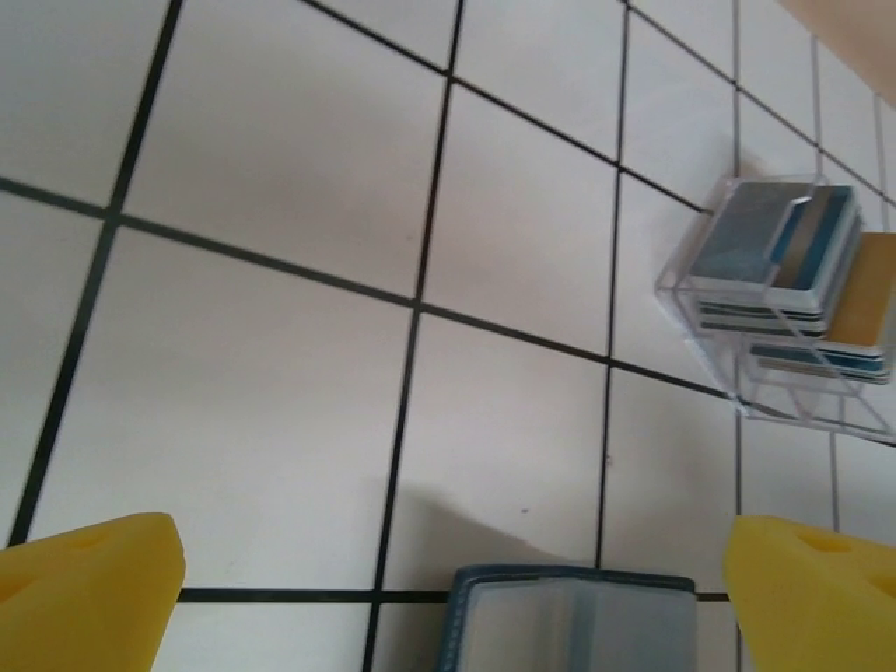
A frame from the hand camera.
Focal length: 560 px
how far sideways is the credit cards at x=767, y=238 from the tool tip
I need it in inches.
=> In the left-right direction, the credit cards at x=767, y=238 is displaced from the claw by 6.2 in right.
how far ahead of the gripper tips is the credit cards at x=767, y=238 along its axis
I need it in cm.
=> Along the gripper's pointing direction, the credit cards at x=767, y=238 lies ahead of the fingertips by 19.9 cm.
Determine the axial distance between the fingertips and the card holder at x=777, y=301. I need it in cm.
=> The along-axis distance from the fingertips to the card holder at x=777, y=301 works out to 16.7 cm.
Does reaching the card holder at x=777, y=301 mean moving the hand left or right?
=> To line up with the card holder at x=777, y=301, the gripper must shift right.
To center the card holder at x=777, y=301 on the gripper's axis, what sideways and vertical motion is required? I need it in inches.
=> To line the gripper up with the card holder at x=777, y=301 in its own frame, it should move 5.9 in right and 1.0 in down.
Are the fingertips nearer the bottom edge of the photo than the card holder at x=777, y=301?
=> Yes.
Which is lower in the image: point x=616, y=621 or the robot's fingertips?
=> In the image, point x=616, y=621 appears lower than the robot's fingertips.
